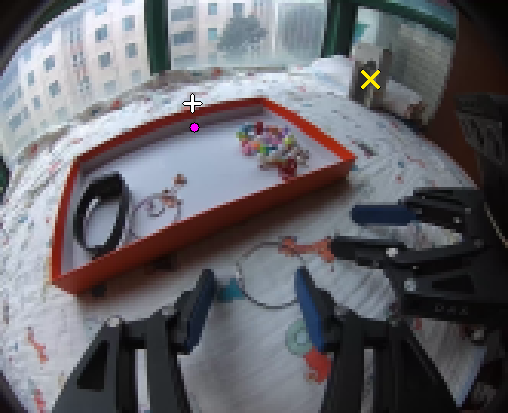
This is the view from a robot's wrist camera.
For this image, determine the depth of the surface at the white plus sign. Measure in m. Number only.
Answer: 0.309
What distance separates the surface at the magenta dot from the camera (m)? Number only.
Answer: 0.244
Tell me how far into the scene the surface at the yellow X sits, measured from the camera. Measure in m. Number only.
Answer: 0.304
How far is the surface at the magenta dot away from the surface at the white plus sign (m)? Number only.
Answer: 0.115
